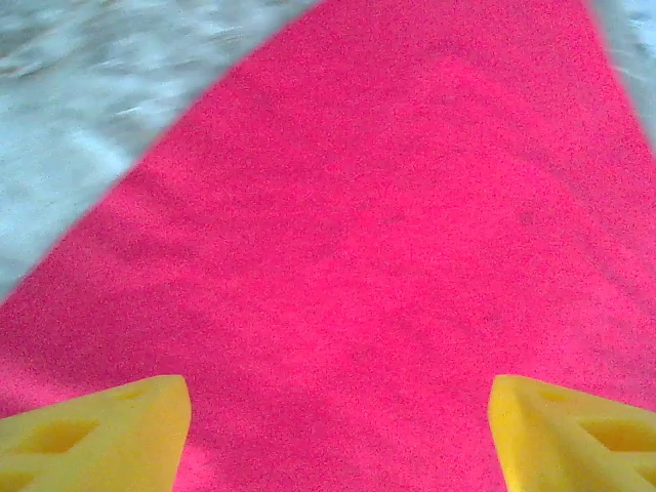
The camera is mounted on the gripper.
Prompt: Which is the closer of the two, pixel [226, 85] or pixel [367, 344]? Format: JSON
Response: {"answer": "pixel [226, 85]"}

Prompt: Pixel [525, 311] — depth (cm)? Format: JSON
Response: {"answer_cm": 30.2}

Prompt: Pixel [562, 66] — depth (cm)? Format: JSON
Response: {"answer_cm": 31.3}

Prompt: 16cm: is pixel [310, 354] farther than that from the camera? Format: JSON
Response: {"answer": true}

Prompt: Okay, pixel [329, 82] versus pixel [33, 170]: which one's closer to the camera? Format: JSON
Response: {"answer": "pixel [33, 170]"}

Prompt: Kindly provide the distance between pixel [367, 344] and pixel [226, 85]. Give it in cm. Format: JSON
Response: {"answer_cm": 16.9}

